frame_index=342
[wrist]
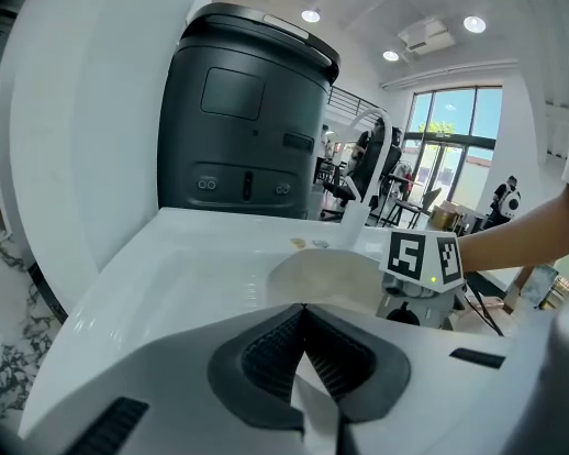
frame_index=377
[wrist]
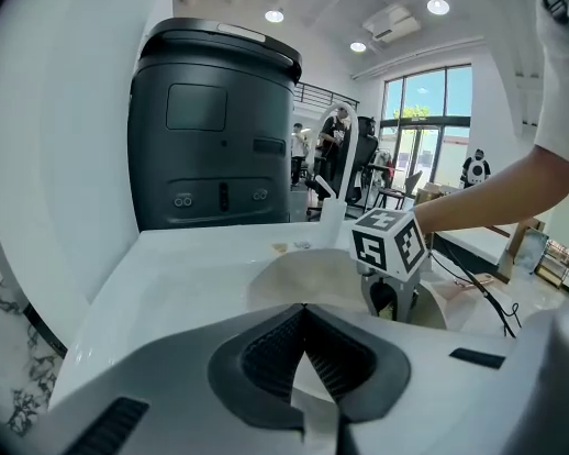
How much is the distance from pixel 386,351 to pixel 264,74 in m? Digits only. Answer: 0.608
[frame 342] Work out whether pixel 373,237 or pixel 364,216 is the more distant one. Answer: pixel 373,237
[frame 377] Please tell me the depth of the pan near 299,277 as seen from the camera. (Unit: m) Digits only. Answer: 0.340
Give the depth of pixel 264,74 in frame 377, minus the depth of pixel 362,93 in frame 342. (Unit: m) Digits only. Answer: -4.106
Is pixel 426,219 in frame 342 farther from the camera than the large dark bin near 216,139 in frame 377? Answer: Yep.
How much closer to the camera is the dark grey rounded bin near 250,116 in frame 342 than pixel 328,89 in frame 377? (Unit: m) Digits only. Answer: 4.319
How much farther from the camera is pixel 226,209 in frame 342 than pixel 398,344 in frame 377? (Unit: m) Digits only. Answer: 0.440
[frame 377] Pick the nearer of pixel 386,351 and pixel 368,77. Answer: pixel 386,351
